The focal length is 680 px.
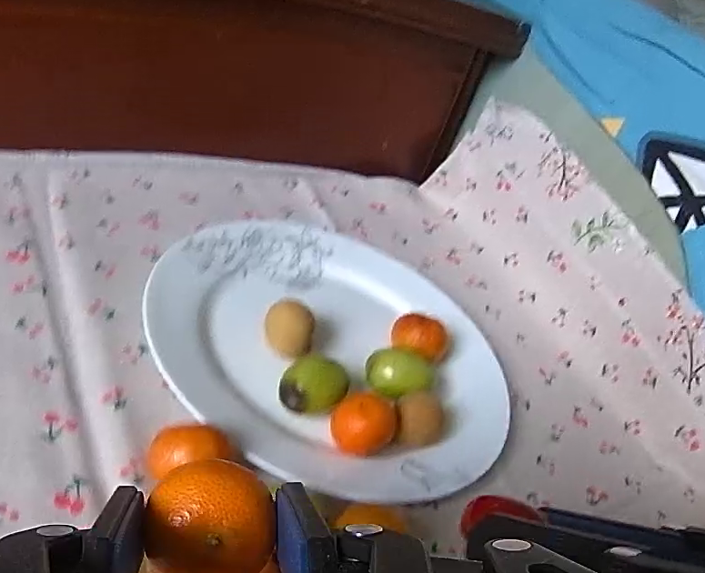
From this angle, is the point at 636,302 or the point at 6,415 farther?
the point at 636,302

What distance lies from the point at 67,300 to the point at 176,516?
0.221 meters

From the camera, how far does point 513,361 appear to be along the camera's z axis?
1.417 ft

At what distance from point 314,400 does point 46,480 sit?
0.122m

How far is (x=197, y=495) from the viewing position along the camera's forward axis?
13.5 centimetres

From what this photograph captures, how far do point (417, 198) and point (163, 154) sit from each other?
0.680 ft

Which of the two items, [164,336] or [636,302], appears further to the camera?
[636,302]

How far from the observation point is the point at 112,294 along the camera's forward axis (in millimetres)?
335

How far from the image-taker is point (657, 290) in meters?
0.410

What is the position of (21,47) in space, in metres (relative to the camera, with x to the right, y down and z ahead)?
(-0.190, -0.147, 0.352)

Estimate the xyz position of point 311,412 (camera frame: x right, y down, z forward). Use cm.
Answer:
(-1.8, 5.7, 30.3)

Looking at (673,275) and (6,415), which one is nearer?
(6,415)

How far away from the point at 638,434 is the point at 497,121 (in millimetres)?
255

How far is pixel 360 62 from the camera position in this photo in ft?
1.553

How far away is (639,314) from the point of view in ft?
1.389

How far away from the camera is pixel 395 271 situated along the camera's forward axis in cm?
43.2

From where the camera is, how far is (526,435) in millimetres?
376

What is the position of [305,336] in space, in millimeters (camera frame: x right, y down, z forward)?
(-24, 25, 338)

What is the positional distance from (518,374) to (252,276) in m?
0.178

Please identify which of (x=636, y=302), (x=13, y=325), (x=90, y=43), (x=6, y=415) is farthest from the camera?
(x=636, y=302)

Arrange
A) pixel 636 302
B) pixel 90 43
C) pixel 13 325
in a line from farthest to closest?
pixel 636 302, pixel 90 43, pixel 13 325

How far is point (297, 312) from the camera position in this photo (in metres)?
0.338

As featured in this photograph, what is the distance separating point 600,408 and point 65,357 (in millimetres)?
332
